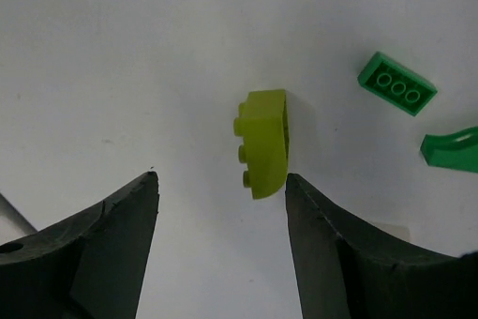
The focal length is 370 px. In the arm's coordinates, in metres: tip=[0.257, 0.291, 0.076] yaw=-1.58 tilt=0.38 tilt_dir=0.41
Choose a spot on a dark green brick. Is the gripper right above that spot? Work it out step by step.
Dark green brick: pixel (397, 83)
Going straight down, the gripper lands at: (234, 139)
Error right in the image ≈ 0.073 m
Error up in the image ≈ 0.026 m
Image right, in the arm's axes = (cos(yaw), sin(yaw)) = (cos(-1.58), sin(-1.58)) = (-0.009, -1.000)
Image up, in the arm's axes = (-sin(yaw), cos(yaw)) = (1.000, -0.009)
Move = error right × image right + error up × image up = 0.073 × (-0.009, -1.000) + 0.026 × (1.000, -0.009) = (0.025, -0.073) m
Goal = tip + move = (0.257, 0.291) + (0.025, -0.073) = (0.282, 0.218) m
Length of the move = √(0.025² + (-0.073)²) = 0.077 m
Lined up (within 0.02 m)? 0.077 ≥ 0.02, so no
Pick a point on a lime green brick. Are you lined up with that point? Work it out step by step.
Lime green brick: pixel (265, 144)
Going straight down, the gripper lands at: (234, 139)
Error right in the image ≈ 0.015 m
Error up in the image ≈ -0.001 m
Image right, in the arm's axes = (cos(yaw), sin(yaw)) = (cos(-1.58), sin(-1.58)) = (-0.009, -1.000)
Image up, in the arm's axes = (-sin(yaw), cos(yaw)) = (1.000, -0.009)
Move = error right × image right + error up × image up = 0.015 × (-0.009, -1.000) + (-0.001) × (1.000, -0.009) = (-0.001, -0.015) m
Goal = tip + move = (0.257, 0.291) + (-0.001, -0.015) = (0.256, 0.276) m
Length of the move = √((-0.001)² + (-0.015)²) = 0.015 m
Lined up (within 0.02 m)? 0.015 < 0.02, so yes
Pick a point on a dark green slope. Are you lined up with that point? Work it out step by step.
Dark green slope: pixel (465, 150)
Going straight down, the gripper lands at: (234, 139)
Error right in the image ≈ 0.110 m
Error up in the image ≈ -0.005 m
Image right, in the arm's axes = (cos(yaw), sin(yaw)) = (cos(-1.58), sin(-1.58)) = (-0.009, -1.000)
Image up, in the arm's axes = (-sin(yaw), cos(yaw)) = (1.000, -0.009)
Move = error right × image right + error up × image up = 0.110 × (-0.009, -1.000) + (-0.005) × (1.000, -0.009) = (-0.006, -0.110) m
Goal = tip + move = (0.257, 0.291) + (-0.006, -0.110) = (0.251, 0.181) m
Length of the move = √((-0.006)² + (-0.110)²) = 0.110 m
Lined up (within 0.02 m)? 0.110 ≥ 0.02, so no
